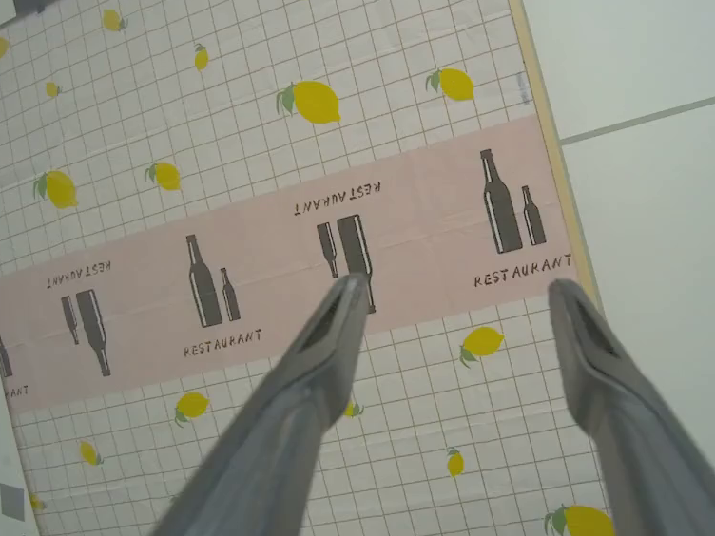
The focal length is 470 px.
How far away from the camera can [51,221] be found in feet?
3.617

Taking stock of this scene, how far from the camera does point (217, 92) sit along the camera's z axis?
0.956 meters

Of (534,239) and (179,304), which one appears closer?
(534,239)

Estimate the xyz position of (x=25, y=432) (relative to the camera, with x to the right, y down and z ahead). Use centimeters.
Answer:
(-72.2, 36.1, 116.2)

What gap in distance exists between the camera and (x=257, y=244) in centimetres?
94.3

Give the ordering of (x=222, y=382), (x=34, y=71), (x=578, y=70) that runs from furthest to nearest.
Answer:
(x=34, y=71) → (x=222, y=382) → (x=578, y=70)

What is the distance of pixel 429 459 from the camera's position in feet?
2.769

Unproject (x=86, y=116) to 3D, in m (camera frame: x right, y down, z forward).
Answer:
(-0.559, -0.317, 1.061)

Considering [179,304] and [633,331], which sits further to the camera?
[179,304]

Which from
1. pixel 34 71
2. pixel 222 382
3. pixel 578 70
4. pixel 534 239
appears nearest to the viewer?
pixel 534 239

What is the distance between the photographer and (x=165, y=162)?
3.285ft

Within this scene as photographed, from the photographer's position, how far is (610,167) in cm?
83.6

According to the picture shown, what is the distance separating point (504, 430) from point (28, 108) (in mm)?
1186

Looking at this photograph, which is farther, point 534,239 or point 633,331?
point 633,331

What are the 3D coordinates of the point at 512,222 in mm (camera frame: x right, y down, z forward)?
(265, -76, 775)

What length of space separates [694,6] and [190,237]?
1066 millimetres

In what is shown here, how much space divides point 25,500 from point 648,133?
1.544 m

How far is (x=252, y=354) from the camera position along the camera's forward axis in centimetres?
95.7

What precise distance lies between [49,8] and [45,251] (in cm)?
52.3

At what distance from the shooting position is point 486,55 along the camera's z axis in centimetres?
78.2

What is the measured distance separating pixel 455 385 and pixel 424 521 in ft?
0.839

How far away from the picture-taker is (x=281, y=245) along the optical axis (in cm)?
92.6

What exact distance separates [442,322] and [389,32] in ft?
1.749
